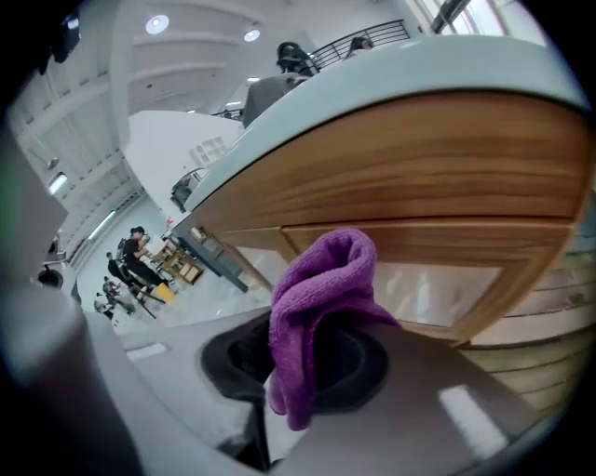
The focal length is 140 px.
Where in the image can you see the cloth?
[317,308]

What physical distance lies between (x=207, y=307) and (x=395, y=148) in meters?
1.75

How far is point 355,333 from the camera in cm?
6.3

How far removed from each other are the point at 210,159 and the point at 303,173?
4361 mm

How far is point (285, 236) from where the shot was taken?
173 mm

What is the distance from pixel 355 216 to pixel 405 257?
6.3 centimetres

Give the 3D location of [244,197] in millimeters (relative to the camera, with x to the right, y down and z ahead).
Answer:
(-66, -48, 161)

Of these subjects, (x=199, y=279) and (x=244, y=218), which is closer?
(x=244, y=218)

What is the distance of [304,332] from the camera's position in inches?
2.84

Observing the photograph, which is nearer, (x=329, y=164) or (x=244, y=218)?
(x=329, y=164)

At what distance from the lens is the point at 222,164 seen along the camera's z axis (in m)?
0.14

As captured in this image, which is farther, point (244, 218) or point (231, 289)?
point (231, 289)

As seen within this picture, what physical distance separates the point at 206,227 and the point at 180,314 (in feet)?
6.40

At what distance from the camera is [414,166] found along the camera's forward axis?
0.06 m

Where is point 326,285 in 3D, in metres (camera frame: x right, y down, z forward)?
(0.013, 0.024, 0.065)

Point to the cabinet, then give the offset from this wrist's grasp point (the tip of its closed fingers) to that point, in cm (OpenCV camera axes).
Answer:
(419,178), offset (7.8, -8.8, -4.2)

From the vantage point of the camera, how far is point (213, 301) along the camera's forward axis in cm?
125.5

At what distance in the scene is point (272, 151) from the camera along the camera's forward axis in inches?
3.98

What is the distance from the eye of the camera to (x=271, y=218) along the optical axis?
0.16m
